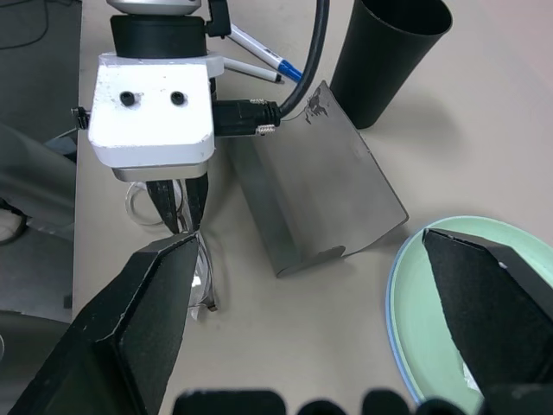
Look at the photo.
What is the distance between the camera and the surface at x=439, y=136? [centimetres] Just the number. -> 34.3
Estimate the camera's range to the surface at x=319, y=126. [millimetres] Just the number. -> 309
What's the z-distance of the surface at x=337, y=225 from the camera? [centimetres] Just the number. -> 27.4
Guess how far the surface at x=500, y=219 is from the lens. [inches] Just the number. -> 12.1
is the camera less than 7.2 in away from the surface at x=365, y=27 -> No
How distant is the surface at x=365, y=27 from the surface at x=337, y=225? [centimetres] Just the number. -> 15.1
